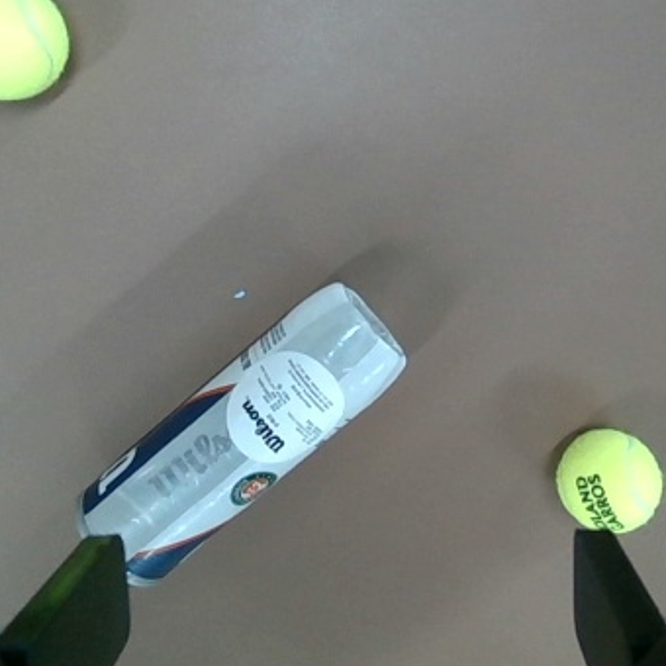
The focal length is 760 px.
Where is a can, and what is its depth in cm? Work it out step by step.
Position in the image: (326, 363)
Edges: (199, 390), (276, 481)
Size in pixels = sqrt((276 - 199)**2 + (481 - 390)**2) = 119 px
Real size ~ 7.1 cm
Depth = focal length * real size / size in pixels = 760 * 7.1 / 119 = 45.3 cm
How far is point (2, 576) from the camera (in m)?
0.516
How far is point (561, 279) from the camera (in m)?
0.510
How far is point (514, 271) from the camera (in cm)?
50.5
